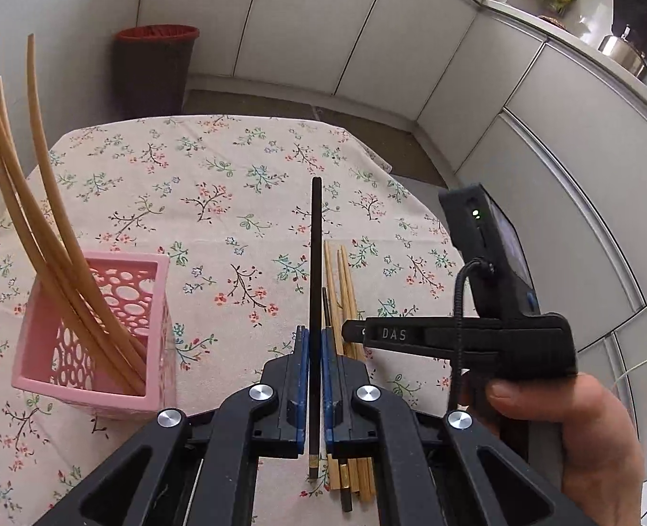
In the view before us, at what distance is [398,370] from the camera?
0.820 feet

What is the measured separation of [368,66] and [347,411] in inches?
46.63

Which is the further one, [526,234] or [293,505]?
[526,234]

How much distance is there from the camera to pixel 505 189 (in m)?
0.761

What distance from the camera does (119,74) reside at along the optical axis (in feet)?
1.885

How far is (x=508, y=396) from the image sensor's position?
10.0 centimetres

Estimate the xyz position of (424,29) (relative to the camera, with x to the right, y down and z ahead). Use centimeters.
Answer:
(38.5, -87.8, 79.8)

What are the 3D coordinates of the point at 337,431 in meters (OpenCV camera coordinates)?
(0.004, 0.045, 0.069)

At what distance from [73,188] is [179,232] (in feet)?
0.518

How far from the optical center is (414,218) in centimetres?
39.7

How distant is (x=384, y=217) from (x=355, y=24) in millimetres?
882

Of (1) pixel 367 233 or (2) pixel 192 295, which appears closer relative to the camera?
(2) pixel 192 295

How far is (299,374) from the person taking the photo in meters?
0.092

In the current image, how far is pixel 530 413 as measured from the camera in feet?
0.305

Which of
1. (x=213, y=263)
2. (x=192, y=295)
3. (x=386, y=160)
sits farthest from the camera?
(x=386, y=160)

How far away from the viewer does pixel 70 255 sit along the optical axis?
0.327 ft

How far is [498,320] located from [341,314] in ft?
0.533

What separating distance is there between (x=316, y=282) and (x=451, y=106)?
116.2 cm

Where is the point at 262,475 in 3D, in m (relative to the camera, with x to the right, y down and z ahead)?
(-0.042, 0.149, 0.164)

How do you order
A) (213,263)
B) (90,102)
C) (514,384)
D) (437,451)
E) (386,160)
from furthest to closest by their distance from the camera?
(386,160) → (90,102) → (213,263) → (514,384) → (437,451)

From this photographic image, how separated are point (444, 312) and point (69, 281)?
336 mm

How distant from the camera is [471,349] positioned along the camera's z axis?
123 millimetres

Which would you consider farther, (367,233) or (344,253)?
(367,233)
